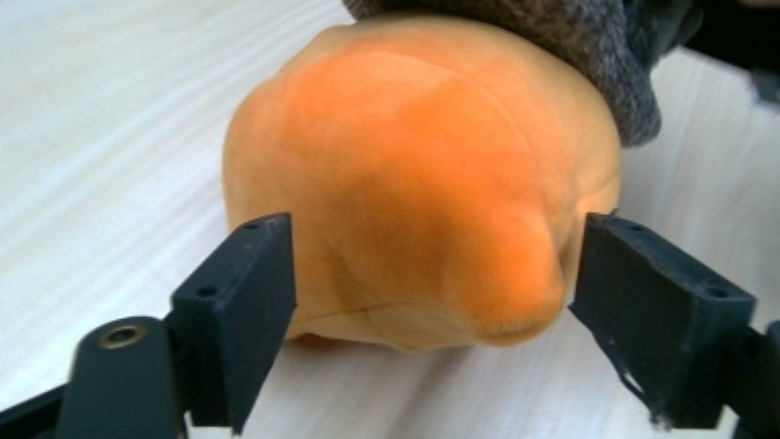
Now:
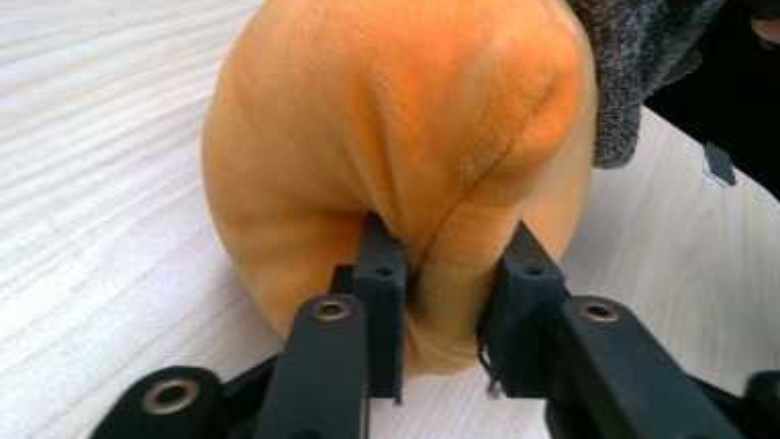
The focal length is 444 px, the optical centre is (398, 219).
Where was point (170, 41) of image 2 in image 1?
[210, 91]
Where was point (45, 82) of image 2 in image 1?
[121, 151]
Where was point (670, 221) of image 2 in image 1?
[715, 162]
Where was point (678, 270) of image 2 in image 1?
[729, 210]
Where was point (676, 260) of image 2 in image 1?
[726, 200]
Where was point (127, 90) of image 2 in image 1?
[184, 144]
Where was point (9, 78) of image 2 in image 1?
[94, 154]
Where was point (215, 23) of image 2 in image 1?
[244, 65]
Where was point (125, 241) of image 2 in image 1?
hidden
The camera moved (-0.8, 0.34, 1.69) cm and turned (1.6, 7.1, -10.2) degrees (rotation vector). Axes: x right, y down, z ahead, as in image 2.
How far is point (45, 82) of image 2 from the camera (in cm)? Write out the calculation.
In image 1: (121, 151)
Lens distortion: small
Without the rotation = (121, 151) rotated by (-1.6, -7.1, 10.2) degrees = (57, 101)
Disparity in y = 101 - 82 = 19 px
Pixels from centre = 101 - 219 = -118 px
Depth = (focal length · move down - pixels from centre · move ahead) / disparity = (444 · 0.34 - (-118) · 1.69) / 19 = (150.96 - (-199.42)) / 19 = 350.38 / 19 = 18.4 cm
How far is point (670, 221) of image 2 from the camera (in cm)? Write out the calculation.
In image 1: (715, 162)
Lens distortion: small
Without the rotation = (715, 162) rotated by (-1.6, -7.1, 10.2) degrees = (642, 226)
Disparity in x = 642 - 670 = -28 px
Pixels from centre = 642 - 398 = 244 px
Depth = (focal length · move right - pixels from centre · move ahead) / disparity = (444 · (-0.8) - 244 · 1.69) / (-28) = (-355.2 - 412.36) / (-28) = -767.56 / (-28) = 27.4 cm
